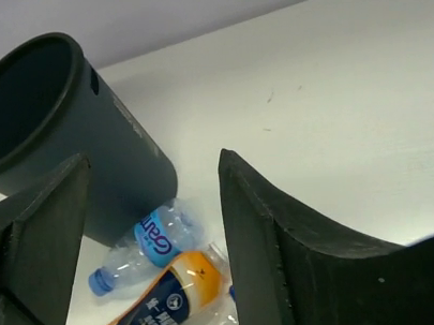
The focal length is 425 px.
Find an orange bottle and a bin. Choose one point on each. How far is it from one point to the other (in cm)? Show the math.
Orange bottle: at (157, 314), depth: about 43.6 cm
Bin: at (54, 131), depth: about 40.8 cm
Difference across the image: about 21.5 cm
Depth difference = 43.6 - 40.8 = 2.8 cm
Distance = sqrt(difference across the image^2 + depth difference^2) = sqrt(21.5^2 + 2.8^2) = 21.7 cm
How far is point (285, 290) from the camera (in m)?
0.067
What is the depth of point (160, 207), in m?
0.505
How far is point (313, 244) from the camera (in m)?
0.071
